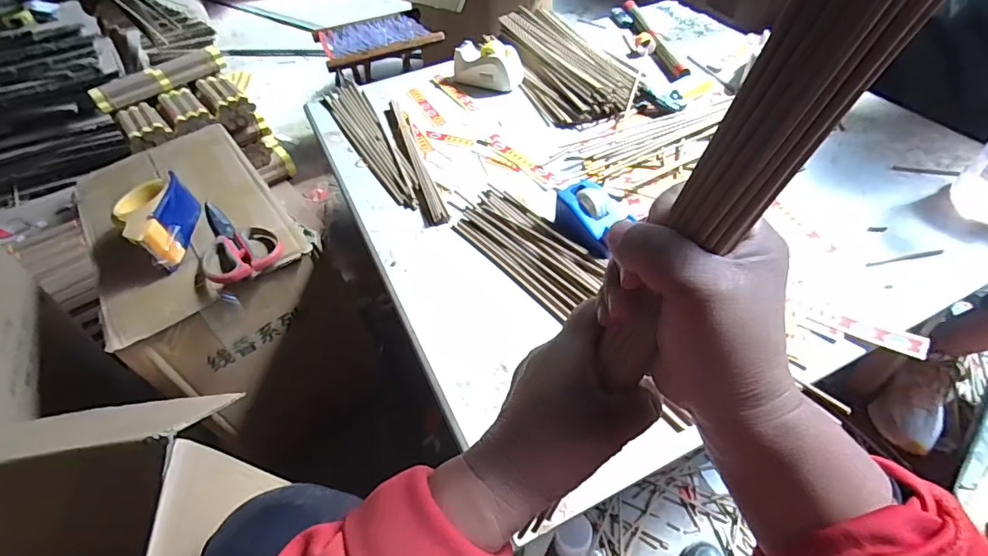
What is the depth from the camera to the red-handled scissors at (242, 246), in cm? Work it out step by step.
Edges: (214, 204), (214, 283)
Physical size across the view: about 10.7 cm
Size in the image = 283 - 204 = 79 px
Focal length: about 500 px
Depth = focal length * physical size / size in the image = 500 * 10.7 / 79 = 67.7 cm
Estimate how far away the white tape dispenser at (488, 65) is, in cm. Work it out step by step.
Edges: (453, 67), (523, 67)
Physical size across the view: about 12.0 cm
Size in the image = 523 - 453 = 70 px
Depth = focal length * physical size / size in the image = 500 * 12.0 / 70 = 85.7 cm
